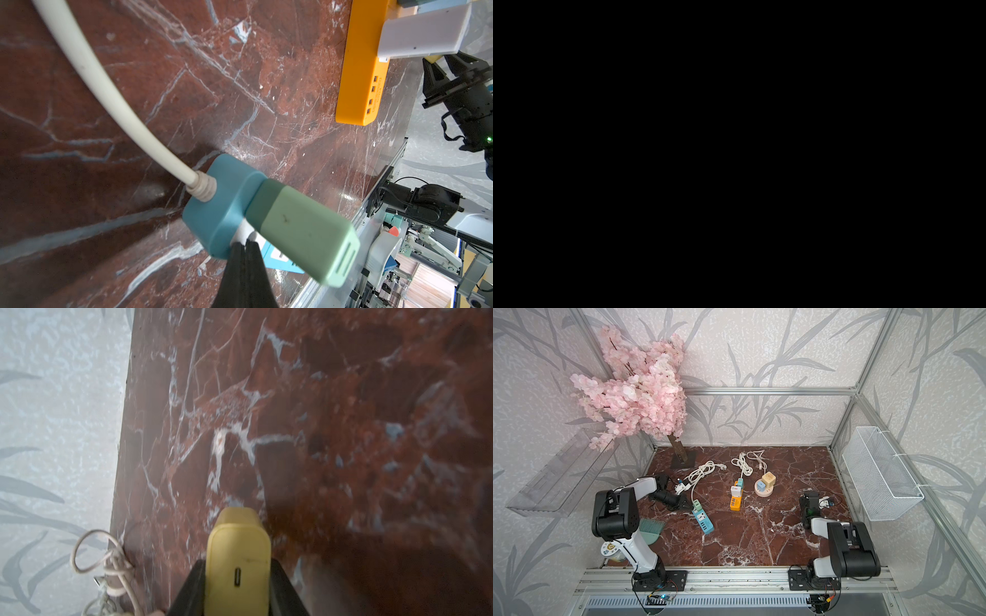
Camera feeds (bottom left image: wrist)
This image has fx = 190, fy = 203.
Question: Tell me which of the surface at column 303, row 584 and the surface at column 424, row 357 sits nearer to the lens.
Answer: the surface at column 424, row 357

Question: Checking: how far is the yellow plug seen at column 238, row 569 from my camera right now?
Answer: 3.2 inches

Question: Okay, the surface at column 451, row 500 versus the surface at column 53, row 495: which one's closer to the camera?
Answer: the surface at column 451, row 500

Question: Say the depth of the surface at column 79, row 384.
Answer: 13.6 inches

